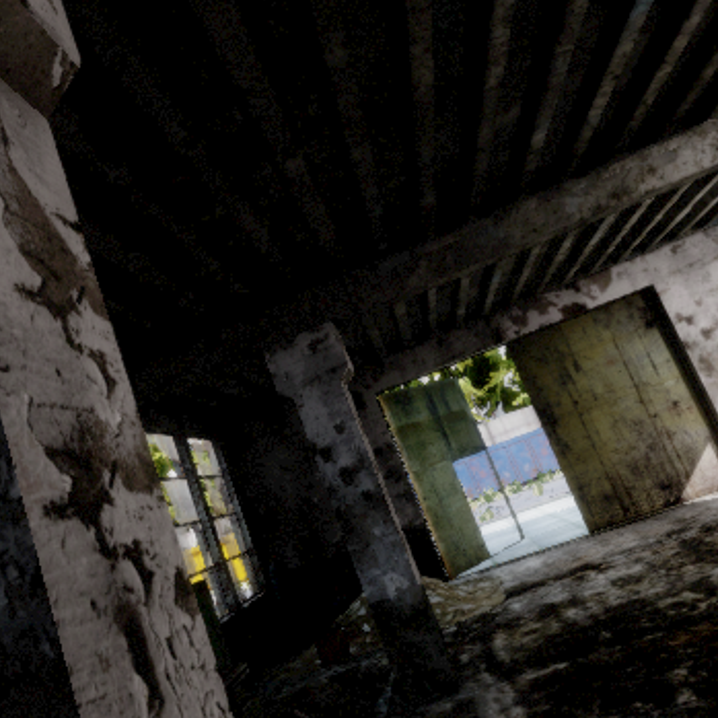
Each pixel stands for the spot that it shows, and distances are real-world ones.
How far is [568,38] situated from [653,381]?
375 inches

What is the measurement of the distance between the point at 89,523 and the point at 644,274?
13.4 meters

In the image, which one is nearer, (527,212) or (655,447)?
(527,212)

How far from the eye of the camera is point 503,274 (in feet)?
37.2

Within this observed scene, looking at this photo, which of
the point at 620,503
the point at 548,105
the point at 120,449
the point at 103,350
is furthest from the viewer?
the point at 620,503

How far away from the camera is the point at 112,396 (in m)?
1.45

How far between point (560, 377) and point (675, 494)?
2.88 metres

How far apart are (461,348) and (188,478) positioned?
585 centimetres

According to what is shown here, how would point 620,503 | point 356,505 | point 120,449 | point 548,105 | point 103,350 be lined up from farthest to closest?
point 620,503 → point 356,505 → point 548,105 → point 103,350 → point 120,449

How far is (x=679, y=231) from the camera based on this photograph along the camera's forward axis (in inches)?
495

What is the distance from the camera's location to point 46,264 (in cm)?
138

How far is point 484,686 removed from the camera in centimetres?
643

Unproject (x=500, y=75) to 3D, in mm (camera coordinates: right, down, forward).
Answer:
(979, -2018, 4912)

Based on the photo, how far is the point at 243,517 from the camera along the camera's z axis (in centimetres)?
1275

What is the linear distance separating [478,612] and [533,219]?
18.2 ft

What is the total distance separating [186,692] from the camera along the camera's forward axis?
4.12 ft

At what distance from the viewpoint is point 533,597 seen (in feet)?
30.5

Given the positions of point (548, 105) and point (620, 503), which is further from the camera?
point (620, 503)

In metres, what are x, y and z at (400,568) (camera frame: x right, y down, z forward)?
(0.38, 2.13, 6.68)

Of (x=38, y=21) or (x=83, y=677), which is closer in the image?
(x=83, y=677)

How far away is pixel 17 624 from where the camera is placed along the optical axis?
951 millimetres

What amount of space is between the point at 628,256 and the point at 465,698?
943 cm

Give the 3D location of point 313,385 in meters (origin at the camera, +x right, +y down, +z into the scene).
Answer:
(-0.52, 0.30, 7.09)
